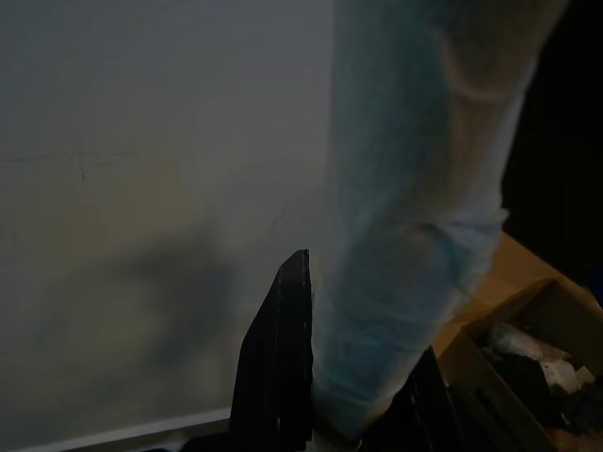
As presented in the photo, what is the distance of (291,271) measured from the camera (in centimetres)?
8.3

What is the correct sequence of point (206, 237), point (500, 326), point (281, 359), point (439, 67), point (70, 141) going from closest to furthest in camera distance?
point (439, 67) → point (281, 359) → point (70, 141) → point (206, 237) → point (500, 326)

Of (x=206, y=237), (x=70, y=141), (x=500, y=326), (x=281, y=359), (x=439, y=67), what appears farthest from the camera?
(x=500, y=326)

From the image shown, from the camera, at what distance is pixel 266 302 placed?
3.12 inches

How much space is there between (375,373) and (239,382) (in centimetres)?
2.5

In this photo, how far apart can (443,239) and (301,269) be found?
0.035 metres

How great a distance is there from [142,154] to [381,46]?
0.886 ft

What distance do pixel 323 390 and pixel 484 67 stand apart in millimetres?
53

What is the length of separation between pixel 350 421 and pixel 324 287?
0.025 meters

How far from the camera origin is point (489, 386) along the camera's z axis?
32.90 inches

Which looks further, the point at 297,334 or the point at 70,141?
the point at 70,141

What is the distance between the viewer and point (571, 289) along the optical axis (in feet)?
2.856

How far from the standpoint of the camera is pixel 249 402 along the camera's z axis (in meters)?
0.064

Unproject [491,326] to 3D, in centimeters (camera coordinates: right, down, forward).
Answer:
(44.2, 23.9, 89.1)

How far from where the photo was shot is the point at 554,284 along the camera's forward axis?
0.903 m

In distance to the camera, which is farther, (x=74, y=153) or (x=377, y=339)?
(x=74, y=153)

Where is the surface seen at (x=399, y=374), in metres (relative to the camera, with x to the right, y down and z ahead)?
(0.016, 0.024, 0.061)

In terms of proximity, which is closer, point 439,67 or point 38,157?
point 439,67

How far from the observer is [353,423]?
0.216 feet

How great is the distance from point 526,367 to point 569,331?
151 mm

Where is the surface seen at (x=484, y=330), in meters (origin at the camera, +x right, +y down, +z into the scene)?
(0.430, 0.249, 0.898)

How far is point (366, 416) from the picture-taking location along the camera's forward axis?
2.55 inches

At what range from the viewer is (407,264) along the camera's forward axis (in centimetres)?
5.8
